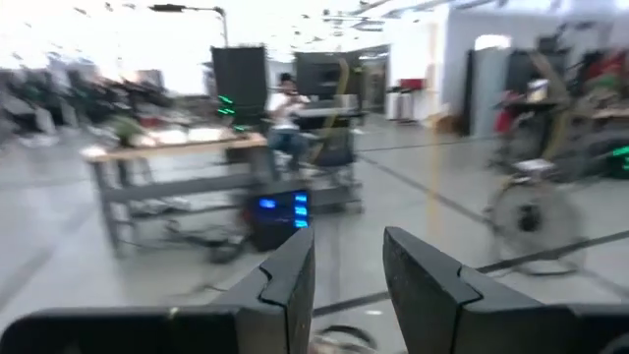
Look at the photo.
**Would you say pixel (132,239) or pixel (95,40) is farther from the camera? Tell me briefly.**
Pixel (95,40) is further away.

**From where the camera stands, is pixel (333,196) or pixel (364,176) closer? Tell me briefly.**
Pixel (333,196) is nearer.

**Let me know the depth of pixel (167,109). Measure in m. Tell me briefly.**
3.11 m, roughly.

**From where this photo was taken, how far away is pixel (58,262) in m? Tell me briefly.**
About 2.45 m.

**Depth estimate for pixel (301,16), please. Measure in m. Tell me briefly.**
4.81 m or so.

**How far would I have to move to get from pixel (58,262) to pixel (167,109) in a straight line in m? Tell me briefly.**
Approximately 1.58 m.

